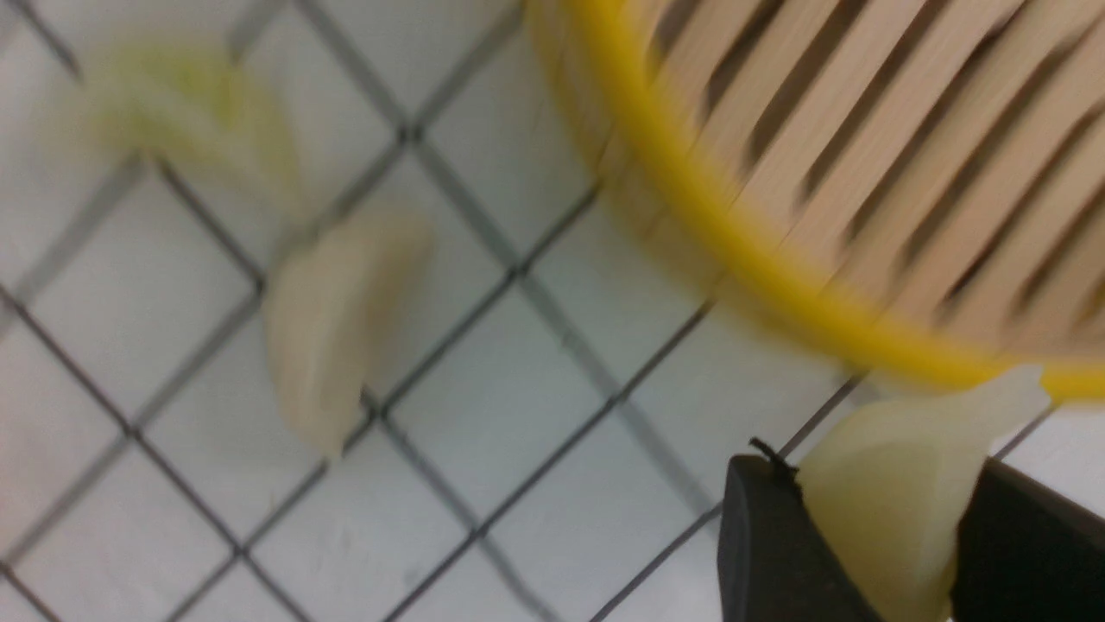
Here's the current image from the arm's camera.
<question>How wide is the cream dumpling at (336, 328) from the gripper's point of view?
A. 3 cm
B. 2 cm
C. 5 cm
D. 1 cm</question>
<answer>A.</answer>
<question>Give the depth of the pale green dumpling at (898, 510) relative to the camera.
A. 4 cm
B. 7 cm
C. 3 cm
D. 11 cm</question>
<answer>D.</answer>
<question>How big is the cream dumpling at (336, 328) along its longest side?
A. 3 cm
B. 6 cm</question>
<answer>B.</answer>
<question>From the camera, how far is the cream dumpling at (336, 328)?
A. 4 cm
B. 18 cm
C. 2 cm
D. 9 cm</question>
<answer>B.</answer>
